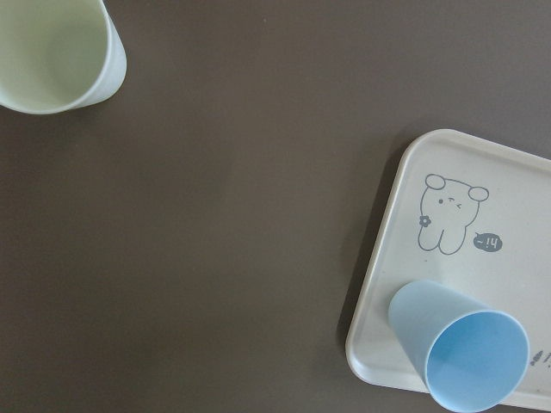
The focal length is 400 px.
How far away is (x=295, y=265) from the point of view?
0.324 m

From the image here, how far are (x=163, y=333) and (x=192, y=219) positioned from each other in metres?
0.095

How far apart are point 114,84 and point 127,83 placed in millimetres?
28

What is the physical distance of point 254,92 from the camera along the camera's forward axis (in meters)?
0.294

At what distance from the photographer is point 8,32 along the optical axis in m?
0.241

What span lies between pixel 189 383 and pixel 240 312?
7.3 cm

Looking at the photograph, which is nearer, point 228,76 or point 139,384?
point 228,76

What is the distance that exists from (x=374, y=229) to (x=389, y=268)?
36mm

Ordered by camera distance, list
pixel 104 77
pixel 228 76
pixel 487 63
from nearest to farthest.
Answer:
pixel 104 77 < pixel 228 76 < pixel 487 63

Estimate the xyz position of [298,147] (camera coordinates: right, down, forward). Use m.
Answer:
(0.017, -0.047, 0.306)

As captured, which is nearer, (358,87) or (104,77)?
(104,77)

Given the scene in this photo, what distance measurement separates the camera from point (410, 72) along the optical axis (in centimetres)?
30.8

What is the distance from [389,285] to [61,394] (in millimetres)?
278

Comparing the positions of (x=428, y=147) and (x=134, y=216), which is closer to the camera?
(x=134, y=216)

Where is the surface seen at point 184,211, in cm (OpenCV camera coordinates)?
(-6.9, 0.2, 30.2)

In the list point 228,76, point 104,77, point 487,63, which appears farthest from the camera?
point 487,63

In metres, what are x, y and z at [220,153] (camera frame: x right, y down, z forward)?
(-0.041, -0.041, 0.298)

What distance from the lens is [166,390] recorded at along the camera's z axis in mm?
326

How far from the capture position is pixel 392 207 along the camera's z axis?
0.315m

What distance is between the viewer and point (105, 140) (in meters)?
0.285

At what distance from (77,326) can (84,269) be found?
1.81 inches

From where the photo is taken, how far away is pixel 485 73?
318 mm

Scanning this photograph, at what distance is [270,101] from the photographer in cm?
29.7
